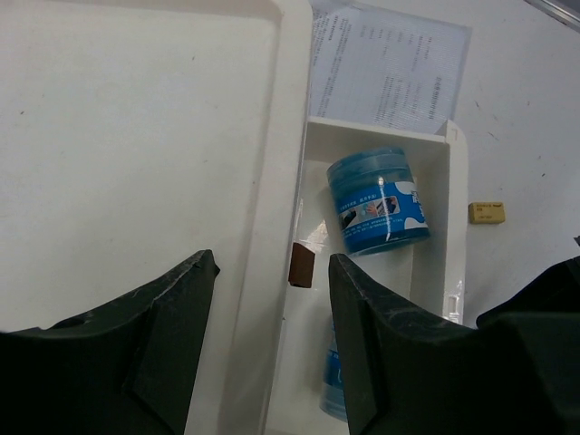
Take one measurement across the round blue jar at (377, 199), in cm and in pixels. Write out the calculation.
True size ≈ 5.9 cm
Edges: (337, 211), (415, 189)
Apparent size = √((415 - 337)² + (211 - 189)²) = 81 px
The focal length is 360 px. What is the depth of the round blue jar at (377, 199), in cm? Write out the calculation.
Distance from the camera = focal length × true size / apparent size = 360 × 5.9 / 81 = 26.2 cm
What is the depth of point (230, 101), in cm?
16.6
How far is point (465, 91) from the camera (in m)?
0.432
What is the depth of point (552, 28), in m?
0.448
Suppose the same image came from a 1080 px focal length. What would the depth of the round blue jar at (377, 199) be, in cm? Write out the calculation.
Distance from the camera = focal length × true size / apparent size = 1080 × 5.9 / 81 = 78.7 cm
